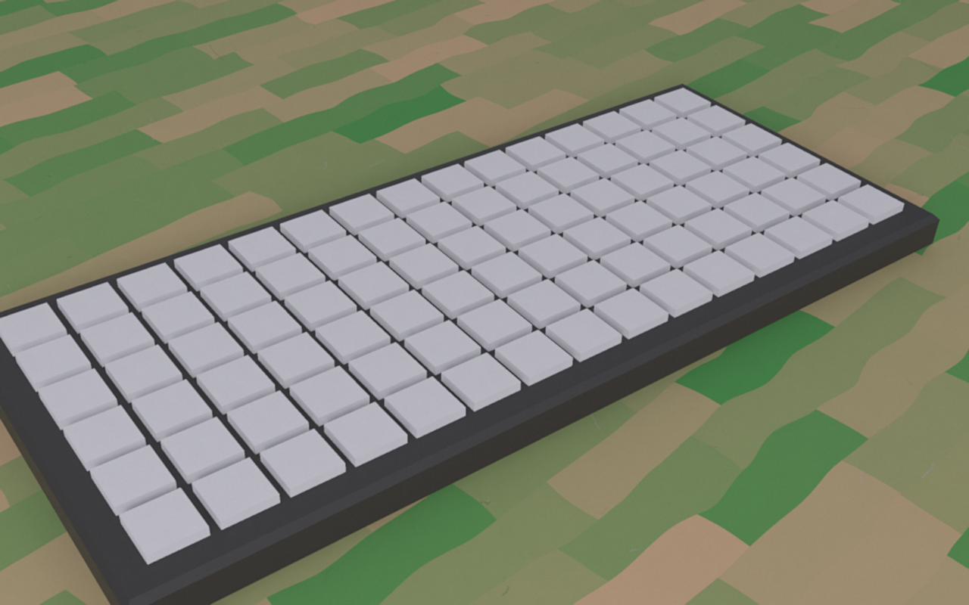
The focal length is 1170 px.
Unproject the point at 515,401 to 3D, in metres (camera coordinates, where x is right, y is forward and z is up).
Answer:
(0.009, 0.325, -0.028)

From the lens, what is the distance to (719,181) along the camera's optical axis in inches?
16.57

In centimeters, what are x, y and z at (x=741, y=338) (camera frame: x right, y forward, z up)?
(8.2, 37.0, -1.1)

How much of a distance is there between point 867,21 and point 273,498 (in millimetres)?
431

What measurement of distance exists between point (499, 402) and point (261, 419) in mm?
65

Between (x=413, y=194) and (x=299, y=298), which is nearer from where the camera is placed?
(x=299, y=298)

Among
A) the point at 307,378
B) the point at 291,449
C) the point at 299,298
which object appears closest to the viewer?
the point at 291,449

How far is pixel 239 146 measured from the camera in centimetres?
46.8

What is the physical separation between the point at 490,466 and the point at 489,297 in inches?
2.34

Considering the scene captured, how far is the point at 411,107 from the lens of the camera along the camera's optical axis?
1.640 feet

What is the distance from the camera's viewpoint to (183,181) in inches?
17.51

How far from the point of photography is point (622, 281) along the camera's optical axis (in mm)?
368

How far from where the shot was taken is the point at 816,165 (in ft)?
1.430

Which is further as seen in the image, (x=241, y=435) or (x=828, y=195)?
(x=828, y=195)

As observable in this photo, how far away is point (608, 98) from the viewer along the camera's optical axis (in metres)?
0.511

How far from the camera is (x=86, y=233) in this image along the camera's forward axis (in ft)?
1.359

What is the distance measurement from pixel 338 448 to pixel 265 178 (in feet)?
0.559

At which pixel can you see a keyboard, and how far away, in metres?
[415,334], 0.344 metres
